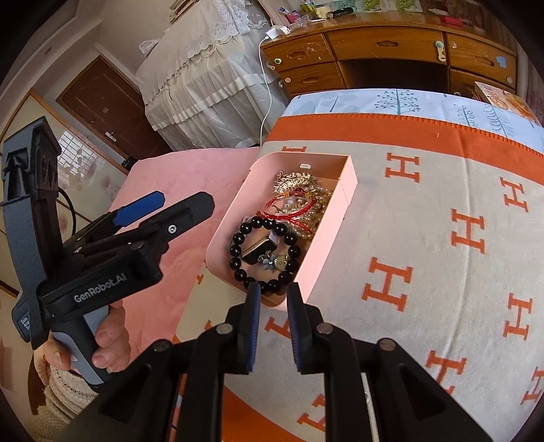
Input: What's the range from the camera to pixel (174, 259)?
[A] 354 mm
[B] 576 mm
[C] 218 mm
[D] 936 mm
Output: [B] 576 mm
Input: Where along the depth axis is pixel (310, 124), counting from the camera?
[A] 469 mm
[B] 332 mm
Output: [B] 332 mm
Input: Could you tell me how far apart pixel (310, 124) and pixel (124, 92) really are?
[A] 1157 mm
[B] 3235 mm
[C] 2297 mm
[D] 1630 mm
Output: [B] 3235 mm
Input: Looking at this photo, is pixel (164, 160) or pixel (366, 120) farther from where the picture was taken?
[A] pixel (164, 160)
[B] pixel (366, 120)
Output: [A] pixel (164, 160)
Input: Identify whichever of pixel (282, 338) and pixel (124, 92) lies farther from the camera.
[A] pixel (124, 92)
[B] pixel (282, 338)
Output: [A] pixel (124, 92)
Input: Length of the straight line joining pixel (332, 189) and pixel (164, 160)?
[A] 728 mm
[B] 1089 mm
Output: [B] 1089 mm
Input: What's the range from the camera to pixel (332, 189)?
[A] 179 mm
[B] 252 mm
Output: [B] 252 mm
